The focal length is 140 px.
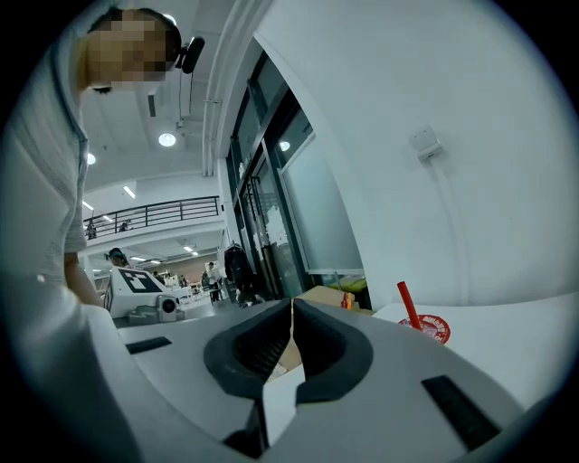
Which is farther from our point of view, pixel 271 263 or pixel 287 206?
pixel 271 263

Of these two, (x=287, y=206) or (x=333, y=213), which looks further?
(x=287, y=206)

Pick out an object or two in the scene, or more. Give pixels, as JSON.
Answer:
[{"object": "red-lidded cup", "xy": [431, 326]}]

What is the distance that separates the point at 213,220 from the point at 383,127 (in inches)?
184.89

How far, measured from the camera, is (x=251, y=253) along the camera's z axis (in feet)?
9.45

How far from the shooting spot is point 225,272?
8.589ft

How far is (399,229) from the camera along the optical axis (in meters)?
0.41

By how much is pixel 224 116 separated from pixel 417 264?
14.497ft

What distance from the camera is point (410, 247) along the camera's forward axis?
38.3 cm

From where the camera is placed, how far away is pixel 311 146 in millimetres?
1101

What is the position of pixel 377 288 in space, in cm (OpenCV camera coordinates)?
(35.6, 23.0, 49.0)

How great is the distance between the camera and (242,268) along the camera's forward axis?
102.00 inches

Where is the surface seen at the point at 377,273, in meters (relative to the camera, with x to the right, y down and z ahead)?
(0.346, 0.162, 0.487)

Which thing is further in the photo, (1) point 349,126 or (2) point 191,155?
(2) point 191,155

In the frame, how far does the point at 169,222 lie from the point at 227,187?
2.19 m

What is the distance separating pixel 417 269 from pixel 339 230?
2.254 feet

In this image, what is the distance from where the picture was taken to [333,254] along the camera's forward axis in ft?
3.73

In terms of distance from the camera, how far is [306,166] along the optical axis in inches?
47.83
